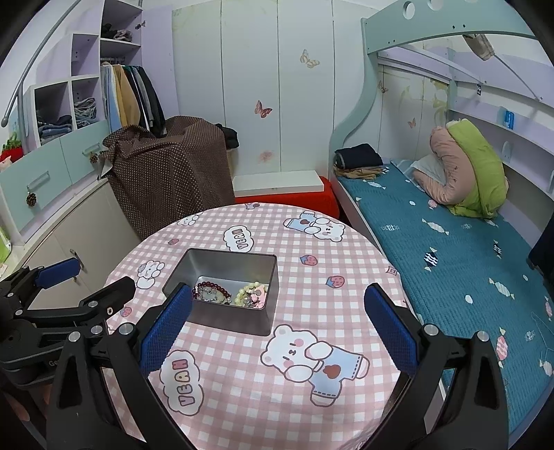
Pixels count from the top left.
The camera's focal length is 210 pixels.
Locate the teal cover with one point.
=> <449, 260>
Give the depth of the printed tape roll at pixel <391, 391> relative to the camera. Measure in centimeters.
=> not in view
Where in the image do you see any jewelry, and how far from the camera (in centimeters)?
=> <230, 294>, 31.5 centimetres
